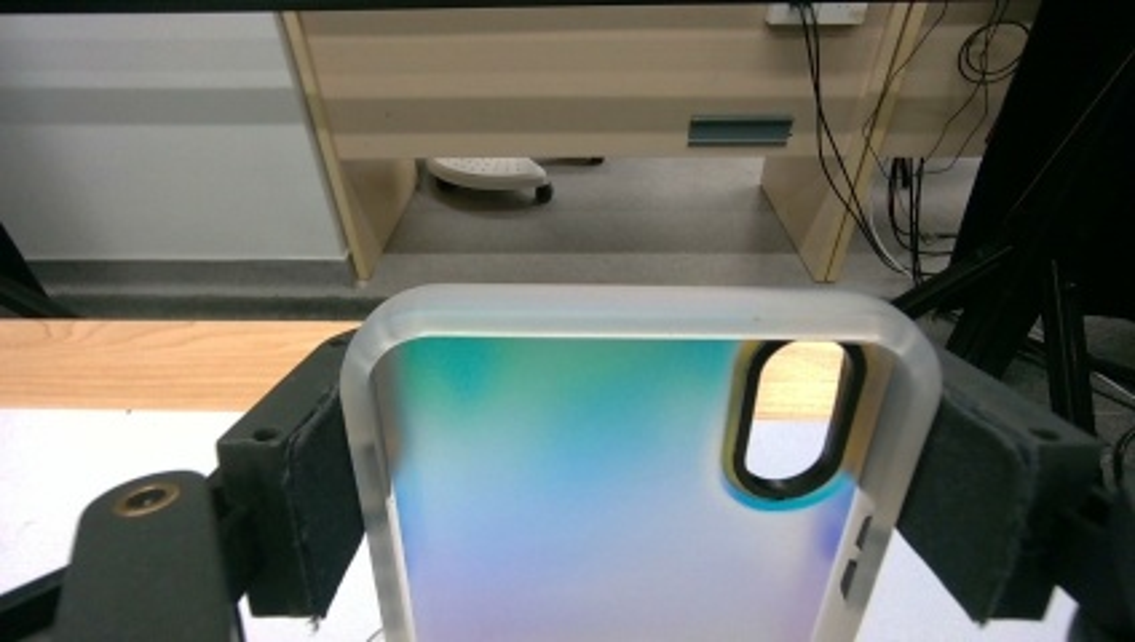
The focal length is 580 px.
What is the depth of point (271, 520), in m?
0.063
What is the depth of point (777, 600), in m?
0.087
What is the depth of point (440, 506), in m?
0.077
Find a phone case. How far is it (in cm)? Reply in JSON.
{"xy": [544, 399], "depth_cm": 7.0}
